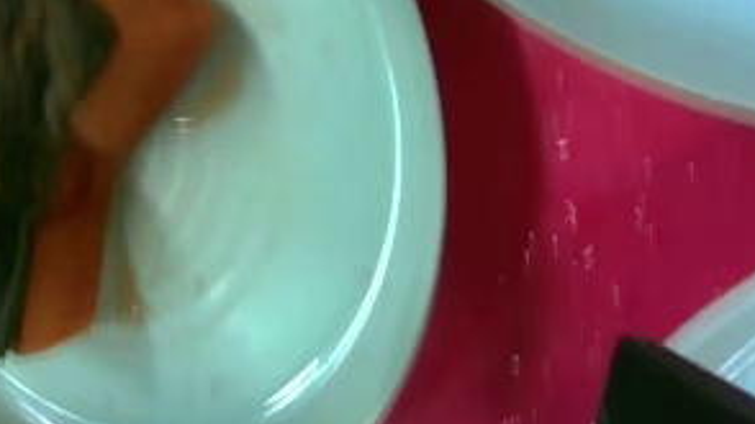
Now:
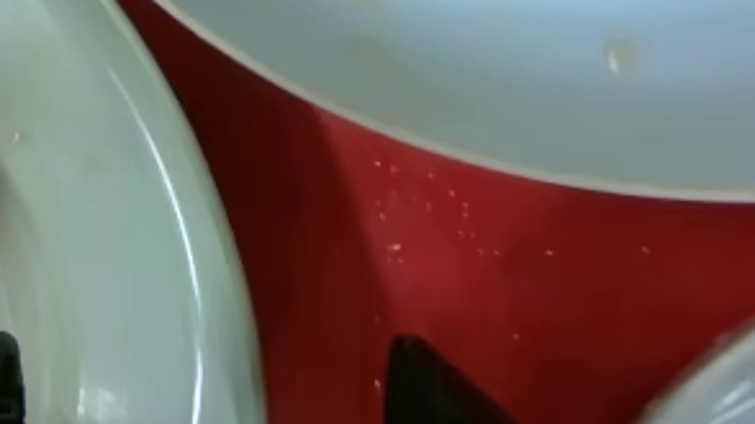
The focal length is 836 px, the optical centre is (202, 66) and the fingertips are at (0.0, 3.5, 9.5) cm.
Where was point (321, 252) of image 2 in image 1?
[502, 141]
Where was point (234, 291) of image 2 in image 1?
[430, 160]
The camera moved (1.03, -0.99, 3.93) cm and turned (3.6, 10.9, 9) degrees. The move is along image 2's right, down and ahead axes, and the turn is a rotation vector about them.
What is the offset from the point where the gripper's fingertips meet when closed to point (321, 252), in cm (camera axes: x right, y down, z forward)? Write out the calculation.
In image 1: (502, 141)
Lens distortion: small
Without the rotation = (502, 141) rotated by (-3.6, -10.9, -9) degrees = (345, 155)
Disparity in y = 155 - 252 = -97 px
Pixels from centre = 155 - 66 = 89 px
Depth = (focal length × move down - pixels from centre × move ahead) / disparity = (836 × (-0.99) - 89 × 3.93) / (-97) = (-827.64 - 349.77) / (-97) = -1177.41 / (-97) = 12.1 cm
Right of the camera = (x - centre x) × depth / focal length = (321 - 202) × 12.1 / 836 = 1.7 cm
Down from the camera = (y - centre y) × depth / focal length = (252 - 66) × 12.1 / 836 = 2.7 cm
From the fingertips = (right, down, depth) - fingertips = (1.7, 2.7, 12.1) - (0.0, 3.5, 9.5) = (1.7, -0.8, 2.6) cm
Would closing now pinch that exact spot? no
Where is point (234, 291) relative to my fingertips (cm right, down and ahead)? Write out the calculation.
In image 1: (430, 160)
Lens distortion: small
Without the rotation = (430, 160) rotated by (-3.6, -10.9, -9) degrees = (283, 186)
Disparity in y = 186 - 291 = -105 px
Pixels from centre = 186 - 66 = 120 px
Depth = (focal length × move down - pixels from centre × move ahead) / disparity = (836 × (-0.99) - 120 × 3.93) / (-105) = (-827.64 - 471.6) / (-105) = -1299.24 / (-105) = 12.4 cm
Right of the camera = (x - centre x) × depth / focal length = (234 - 202) × 12.4 / 836 = 0.5 cm
Down from the camera = (y - centre y) × depth / focal length = (291 - 66) × 12.4 / 836 = 3.3 cm
From the fingertips = (right, down, depth) - fingertips = (0.5, 3.3, 12.4) - (0.0, 3.5, 9.5) = (0.5, -0.2, 2.9) cm
Would closing now pinch that exact spot? no
